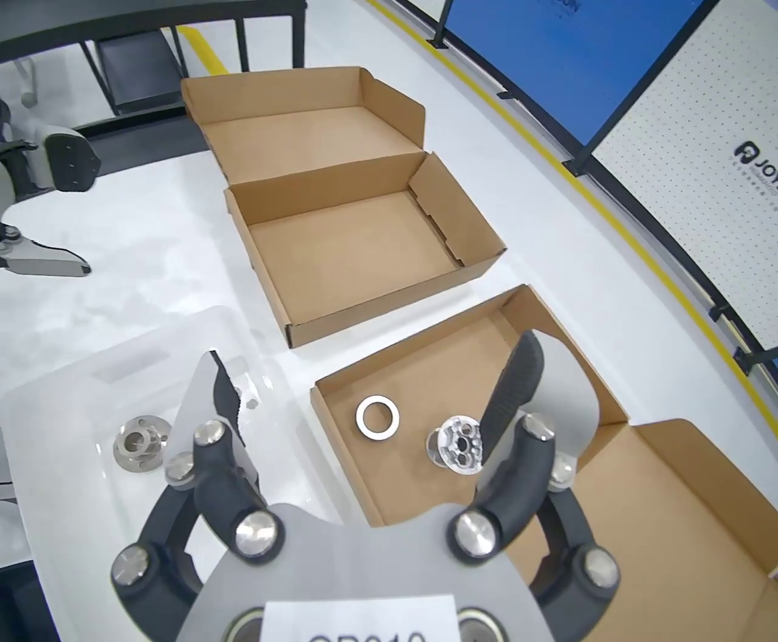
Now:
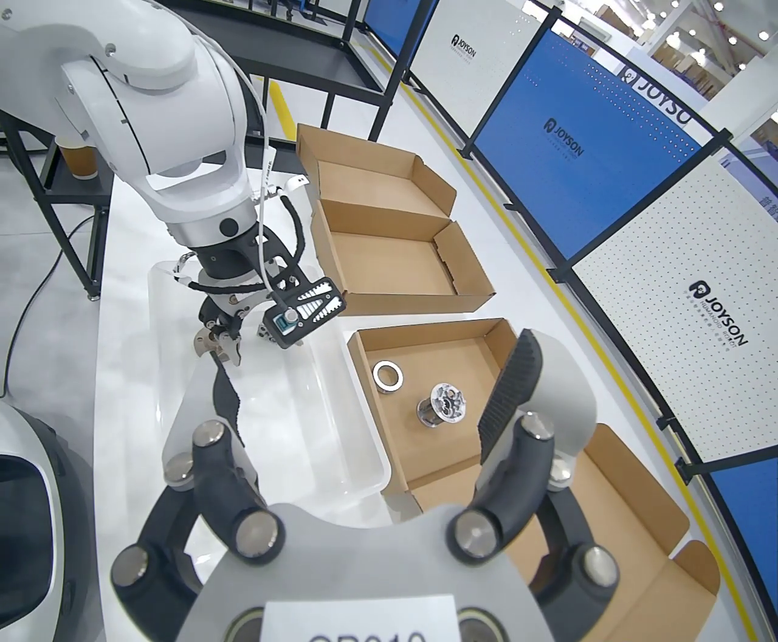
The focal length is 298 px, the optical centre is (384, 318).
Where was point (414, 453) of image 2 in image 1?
hidden
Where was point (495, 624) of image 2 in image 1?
on the gripper
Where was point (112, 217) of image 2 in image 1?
out of view
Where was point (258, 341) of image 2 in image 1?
hidden
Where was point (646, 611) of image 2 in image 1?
out of view
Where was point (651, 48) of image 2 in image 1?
out of view
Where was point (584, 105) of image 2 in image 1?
out of view
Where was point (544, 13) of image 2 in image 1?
out of view
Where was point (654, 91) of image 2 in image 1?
out of view
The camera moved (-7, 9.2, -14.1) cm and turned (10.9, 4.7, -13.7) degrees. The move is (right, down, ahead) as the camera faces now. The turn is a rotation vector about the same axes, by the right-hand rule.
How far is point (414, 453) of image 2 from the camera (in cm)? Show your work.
In image 1: hidden, so can't triangulate
Estimated depth: about 39.4 cm
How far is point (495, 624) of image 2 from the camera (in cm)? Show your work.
In image 1: it moves with the camera, so can't triangulate
Estimated depth: about 4.7 cm
